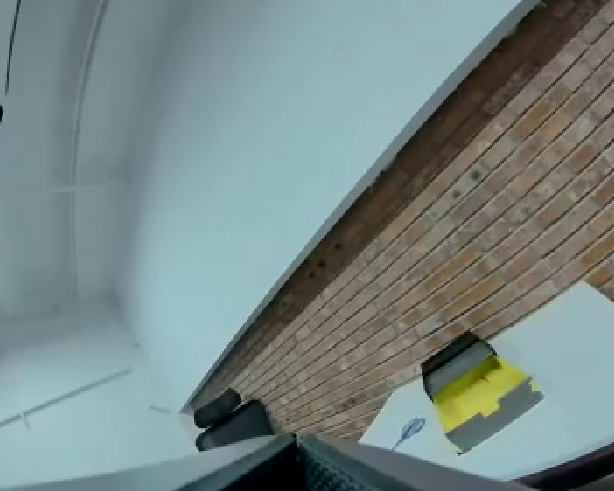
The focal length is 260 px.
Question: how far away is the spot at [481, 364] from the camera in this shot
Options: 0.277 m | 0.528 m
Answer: 0.528 m

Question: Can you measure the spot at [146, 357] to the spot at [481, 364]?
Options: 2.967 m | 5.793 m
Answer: 2.967 m

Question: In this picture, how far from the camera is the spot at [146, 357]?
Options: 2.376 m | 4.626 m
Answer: 2.376 m

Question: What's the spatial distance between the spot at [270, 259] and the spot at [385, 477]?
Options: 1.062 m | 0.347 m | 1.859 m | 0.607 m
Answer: 1.062 m

